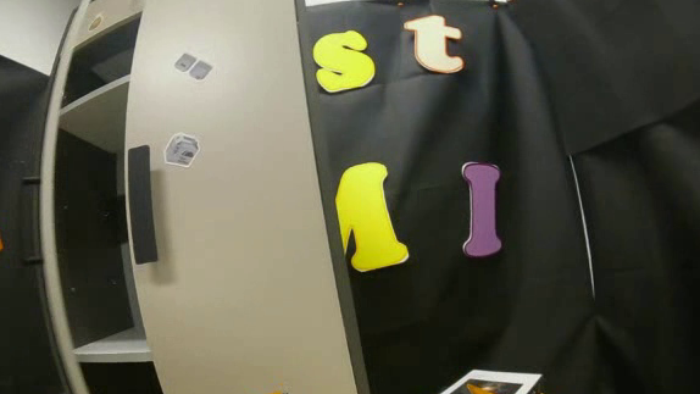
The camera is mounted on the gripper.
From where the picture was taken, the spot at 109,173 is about 0.83 m away.
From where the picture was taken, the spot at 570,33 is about 1.03 m away.
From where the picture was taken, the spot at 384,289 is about 0.96 m away.
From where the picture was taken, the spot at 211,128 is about 0.44 m away.
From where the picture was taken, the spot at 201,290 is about 0.39 m away.
